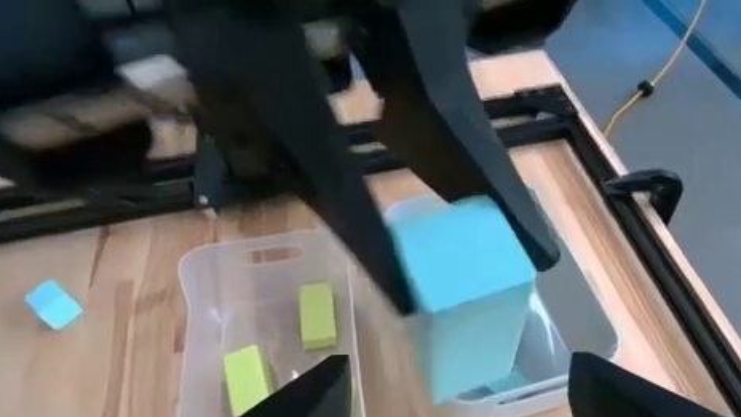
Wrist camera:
What distance separates the green block at (317, 301) from the camera? In centimetres, please. Reply in plain English.
=> The camera is 47.4 centimeters from the green block at (317, 301).
how much do we shift the wrist sideways to center the fingers on the green block at (317, 301)
In centimetres, please. Reply in plain English.
=> 10.3 centimeters to the left.
